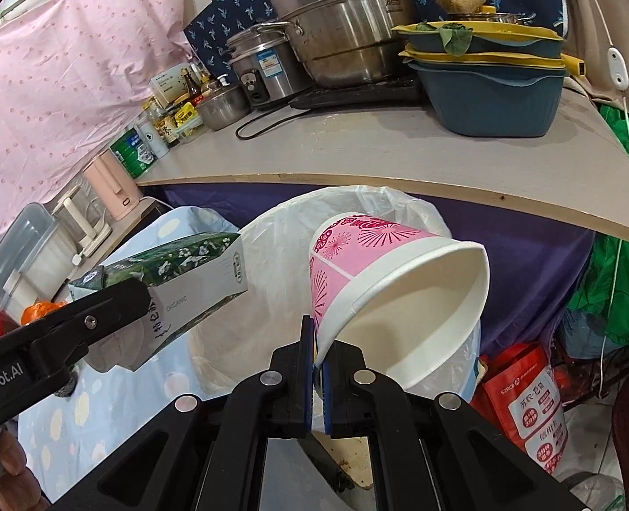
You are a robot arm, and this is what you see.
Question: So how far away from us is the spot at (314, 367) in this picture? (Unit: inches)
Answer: about 3.6in

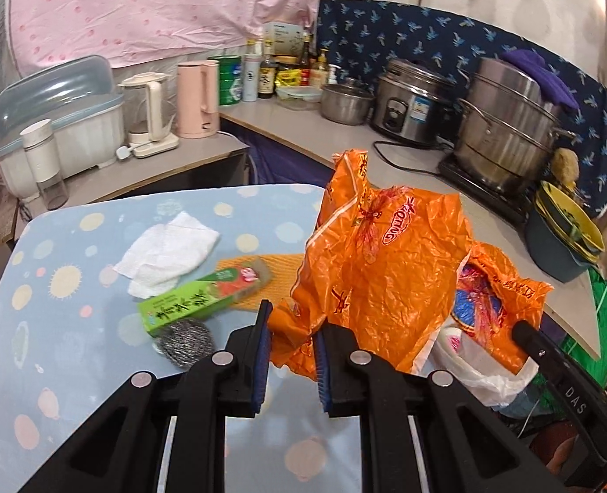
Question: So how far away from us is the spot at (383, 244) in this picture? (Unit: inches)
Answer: about 5.0in

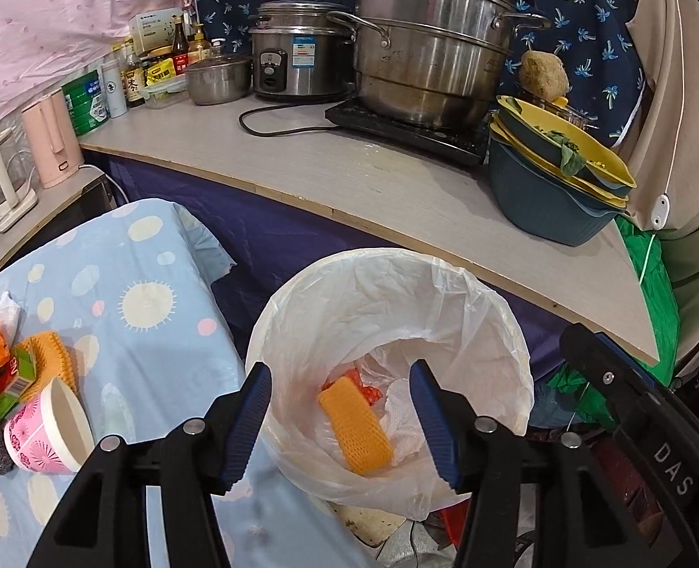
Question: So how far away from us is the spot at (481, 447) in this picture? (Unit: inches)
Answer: about 2.7in

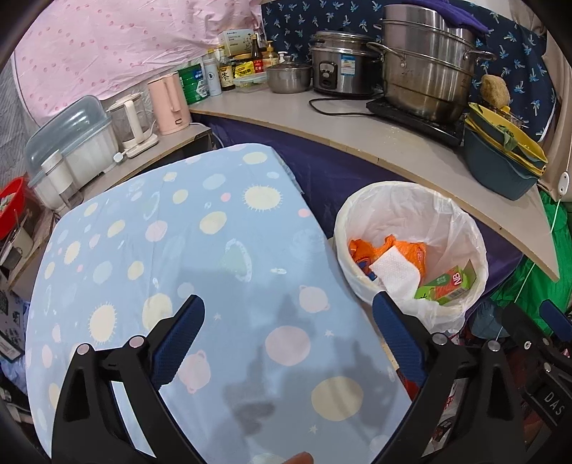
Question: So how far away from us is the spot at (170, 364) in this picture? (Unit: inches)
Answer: about 2.7in

